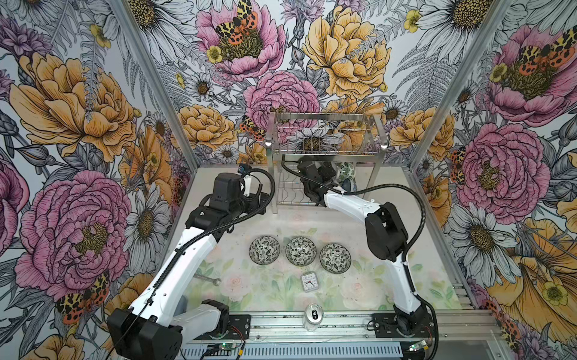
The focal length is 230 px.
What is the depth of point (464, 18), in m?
0.77
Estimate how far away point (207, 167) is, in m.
1.24
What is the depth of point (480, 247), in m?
0.84
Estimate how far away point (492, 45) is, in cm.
78.0
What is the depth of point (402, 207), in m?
1.07
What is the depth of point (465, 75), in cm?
88.0
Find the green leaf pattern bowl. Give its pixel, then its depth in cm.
(345, 169), 114.1 cm
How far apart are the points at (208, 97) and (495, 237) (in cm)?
120.0
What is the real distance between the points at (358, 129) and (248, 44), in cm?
58.9
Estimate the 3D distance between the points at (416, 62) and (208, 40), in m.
0.78
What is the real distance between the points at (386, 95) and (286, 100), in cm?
42.6
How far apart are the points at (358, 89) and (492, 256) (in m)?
0.79
